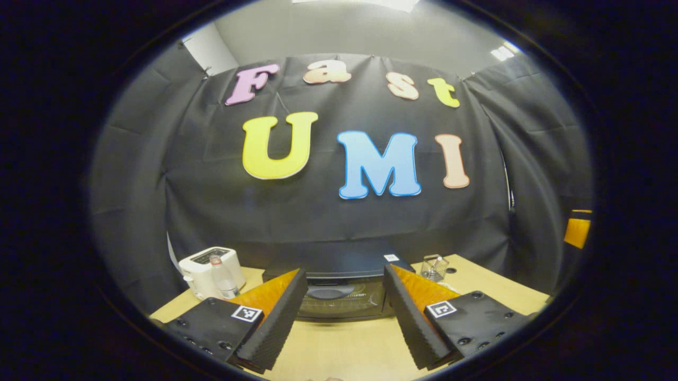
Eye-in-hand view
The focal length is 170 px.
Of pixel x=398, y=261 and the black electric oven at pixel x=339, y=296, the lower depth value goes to the black electric oven at pixel x=339, y=296.
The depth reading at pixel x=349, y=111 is 73.7 centimeters.
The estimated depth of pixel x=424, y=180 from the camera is 72.8 centimeters.
